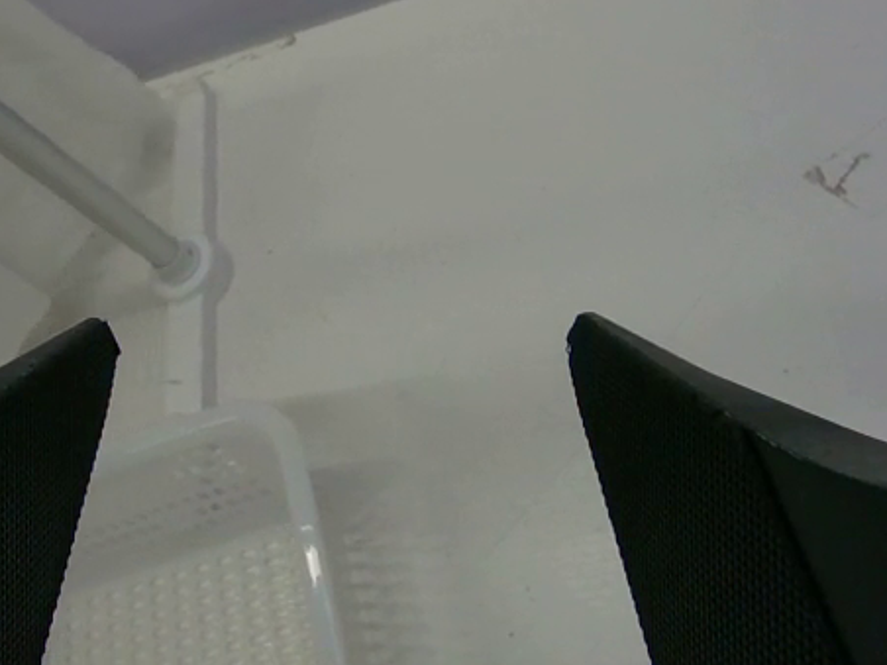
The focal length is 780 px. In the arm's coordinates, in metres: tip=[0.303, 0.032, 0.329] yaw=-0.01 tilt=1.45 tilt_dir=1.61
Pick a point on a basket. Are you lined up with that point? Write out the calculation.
Basket: pixel (197, 569)
Spot straight below the gripper: (581, 555)
Error right in the picture ≈ -0.227 m
Error up in the picture ≈ 0.004 m
Picture right, in the arm's axes = (cos(yaw), sin(yaw)) = (cos(-0.01), sin(-0.01)) = (1.000, -0.010)
Picture up, in the arm's axes = (-sin(yaw), cos(yaw)) = (0.010, 1.000)
Move = error right · picture right + error up · picture up = -0.227 · (1.000, -0.010) + 0.004 · (0.010, 1.000) = (-0.227, 0.006) m
New position = tip + move = (0.303, 0.032) + (-0.227, 0.006) = (0.076, 0.038) m
Distance to move = √((-0.227)² + 0.006²) = 0.227 m
Lined up (within 0.02 m)? 0.227 ≥ 0.02, so no
